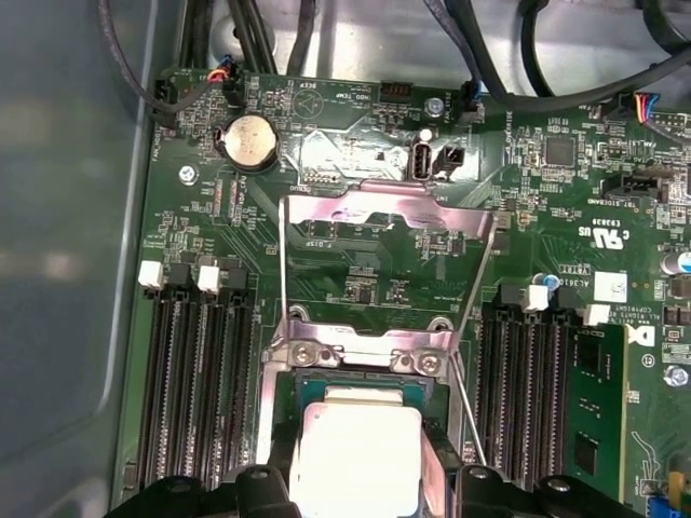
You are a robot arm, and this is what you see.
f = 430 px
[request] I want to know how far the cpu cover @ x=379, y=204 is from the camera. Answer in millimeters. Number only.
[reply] 165
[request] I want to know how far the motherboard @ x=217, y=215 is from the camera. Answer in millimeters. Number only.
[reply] 167
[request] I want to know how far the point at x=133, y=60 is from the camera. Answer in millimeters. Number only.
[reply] 155
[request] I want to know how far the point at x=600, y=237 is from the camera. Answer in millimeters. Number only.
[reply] 169
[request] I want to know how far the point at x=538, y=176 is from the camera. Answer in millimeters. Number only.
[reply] 170
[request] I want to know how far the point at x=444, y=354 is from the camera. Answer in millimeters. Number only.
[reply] 160
